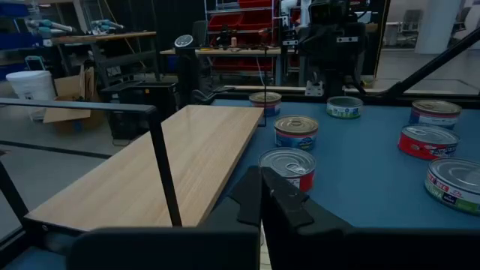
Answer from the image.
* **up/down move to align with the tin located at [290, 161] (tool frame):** Down by 103 mm.
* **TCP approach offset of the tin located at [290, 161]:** 234 mm.
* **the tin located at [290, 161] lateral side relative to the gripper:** Right.
